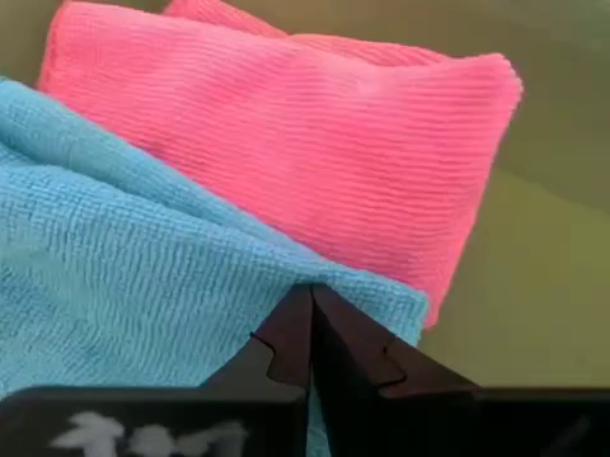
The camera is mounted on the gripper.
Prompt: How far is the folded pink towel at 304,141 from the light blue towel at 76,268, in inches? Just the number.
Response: 2.8

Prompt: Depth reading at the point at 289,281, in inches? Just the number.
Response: 4.1

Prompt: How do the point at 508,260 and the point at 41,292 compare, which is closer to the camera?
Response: point at 41,292

